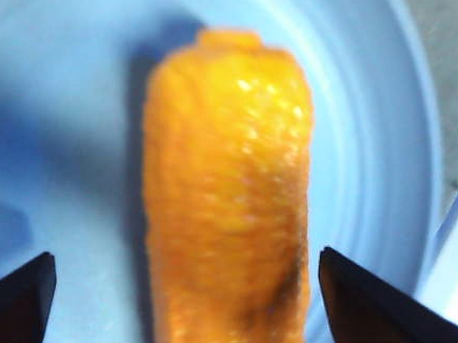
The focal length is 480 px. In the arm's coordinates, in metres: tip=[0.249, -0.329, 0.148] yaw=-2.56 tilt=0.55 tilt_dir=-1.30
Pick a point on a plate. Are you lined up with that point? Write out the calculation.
Plate: pixel (11, 23)
Where the gripper would land: (184, 259)
Gap right in the image ≈ -0.052 m
Gap up in the image ≈ 0.074 m
Image right, in the arm's axes = (cos(yaw), sin(yaw)) = (cos(-2.56), sin(-2.56)) = (-0.836, -0.549)
Image up, in the arm's axes = (-sin(yaw), cos(yaw)) = (0.549, -0.836)
Move = gap right × image right + gap up × image up = -0.052 × (-0.836, -0.549) + 0.074 × (0.549, -0.836) = (0.084, -0.033) m
Goal = tip + move = (0.249, -0.329) + (0.084, -0.033) = (0.333, -0.362) m
Distance to move = √(0.084² + (-0.033)²) = 0.090 m
Lined up (within 0.02 m)? 0.090 ≥ 0.02, so no
